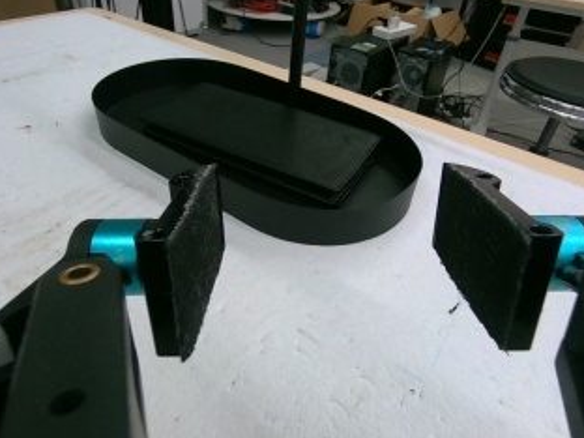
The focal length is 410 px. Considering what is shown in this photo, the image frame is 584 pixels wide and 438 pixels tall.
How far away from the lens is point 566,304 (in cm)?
23.7

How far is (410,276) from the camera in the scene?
0.247m

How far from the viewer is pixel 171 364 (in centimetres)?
19.3

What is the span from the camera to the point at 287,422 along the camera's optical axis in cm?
17.6

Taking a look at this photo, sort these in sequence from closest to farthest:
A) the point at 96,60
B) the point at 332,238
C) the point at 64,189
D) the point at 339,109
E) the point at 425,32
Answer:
the point at 332,238
the point at 64,189
the point at 339,109
the point at 96,60
the point at 425,32

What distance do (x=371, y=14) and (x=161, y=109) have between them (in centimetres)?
237.4

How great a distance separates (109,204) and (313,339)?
0.555 ft

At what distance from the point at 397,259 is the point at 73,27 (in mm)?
576

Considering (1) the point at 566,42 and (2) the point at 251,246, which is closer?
(2) the point at 251,246

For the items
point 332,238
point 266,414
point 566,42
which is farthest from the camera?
point 566,42

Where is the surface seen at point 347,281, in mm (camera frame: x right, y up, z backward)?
(33, -37, -240)

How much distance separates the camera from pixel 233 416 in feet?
0.578

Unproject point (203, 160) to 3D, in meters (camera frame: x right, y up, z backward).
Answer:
(-0.070, 0.046, -0.320)

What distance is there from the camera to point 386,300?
0.231m

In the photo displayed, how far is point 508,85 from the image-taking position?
938mm

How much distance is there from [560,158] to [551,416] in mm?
1854

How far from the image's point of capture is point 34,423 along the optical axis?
0.046 meters

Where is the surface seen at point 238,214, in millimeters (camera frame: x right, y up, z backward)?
(-35, 3, -272)

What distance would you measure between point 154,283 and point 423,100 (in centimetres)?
177.7

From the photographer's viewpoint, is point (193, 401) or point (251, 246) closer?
point (193, 401)

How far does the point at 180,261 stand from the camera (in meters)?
0.081

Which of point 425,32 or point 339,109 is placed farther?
point 425,32

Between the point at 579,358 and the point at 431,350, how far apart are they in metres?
0.147
